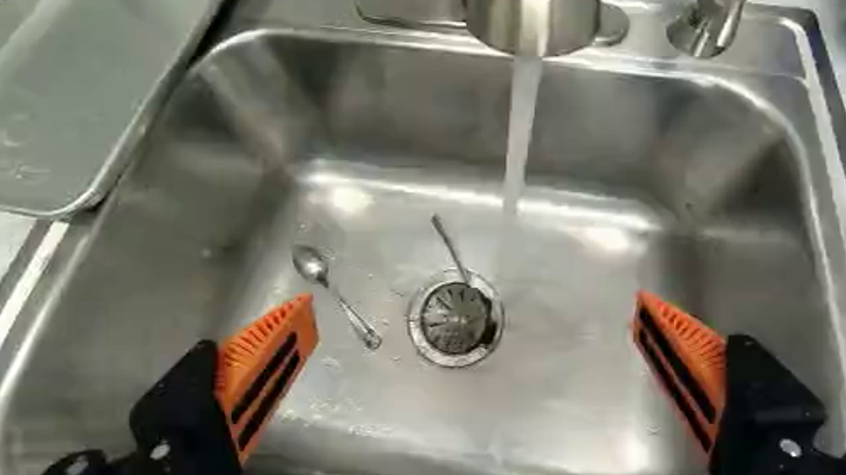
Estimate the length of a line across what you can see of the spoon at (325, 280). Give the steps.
Real size ≈ 15.8 cm
Edges: (294, 246), (382, 341)
Apparent size = √((382 − 294)² + (341 − 246)²) = 129 px
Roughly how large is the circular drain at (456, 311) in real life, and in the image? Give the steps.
Real size ≈ 11.0 cm
Edges: (456, 271), (456, 366)
Apparent size = 366 − 271 = 95 px
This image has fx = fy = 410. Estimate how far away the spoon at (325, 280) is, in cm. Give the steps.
Depth = focal length × real size ÷ apparent size = 410 × 15.8 ÷ 129 = 50.2 cm
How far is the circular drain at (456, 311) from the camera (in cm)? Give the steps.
Depth = focal length × real size ÷ apparent size = 410 × 11.0 ÷ 95 = 47.5 cm
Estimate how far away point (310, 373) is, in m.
0.45
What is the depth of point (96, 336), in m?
0.30
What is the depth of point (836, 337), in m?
0.26
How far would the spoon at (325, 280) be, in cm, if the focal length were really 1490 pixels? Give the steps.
Depth = focal length × real size ÷ apparent size = 1490 × 15.8 ÷ 129 = 182.5 cm
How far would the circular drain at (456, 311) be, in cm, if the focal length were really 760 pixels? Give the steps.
Depth = focal length × real size ÷ apparent size = 760 × 11.0 ÷ 95 = 88.0 cm
